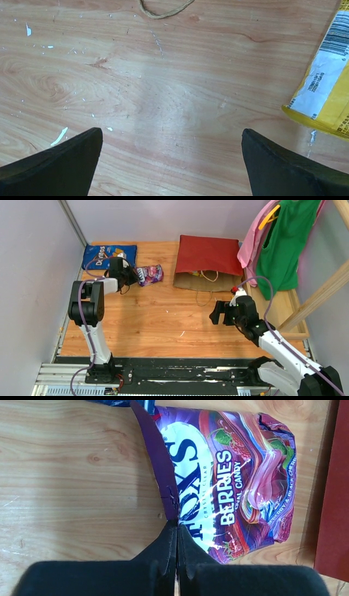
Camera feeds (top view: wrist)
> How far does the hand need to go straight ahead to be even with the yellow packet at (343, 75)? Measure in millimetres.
Roughly 38 millimetres.
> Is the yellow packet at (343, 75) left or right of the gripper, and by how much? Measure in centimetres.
Estimate: 11.9 centimetres right.
